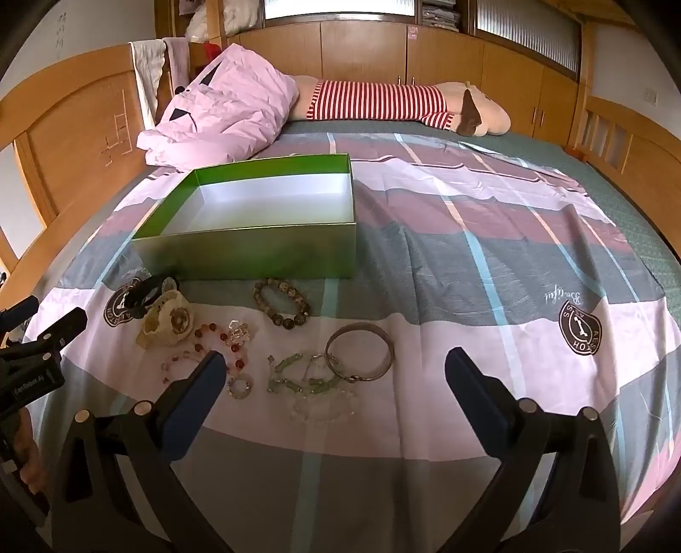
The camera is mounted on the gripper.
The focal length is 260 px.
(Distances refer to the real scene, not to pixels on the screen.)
### I'm wondering how far the spot at pixel (197, 334) is from the spot at pixel (143, 250).
0.135 meters

### Can you estimate how far the spot at pixel (387, 75) is from the spot at pixel (359, 392)?
1.250 meters

### Could you tell me how far apart the spot at pixel (259, 477) and the spot at pixel (445, 317) really are?
0.224 meters

### Does the camera see the spot at pixel (359, 392) from a shorter distance than the spot at pixel (212, 348)?
yes

### How much further from the lens than the spot at pixel (259, 477) is the spot at pixel (143, 250)?
0.113 meters

### does the camera sit more than 0.4 meters from the spot at pixel (387, 75)
yes

### Report the depth value at the spot at pixel (197, 334).
0.241 meters

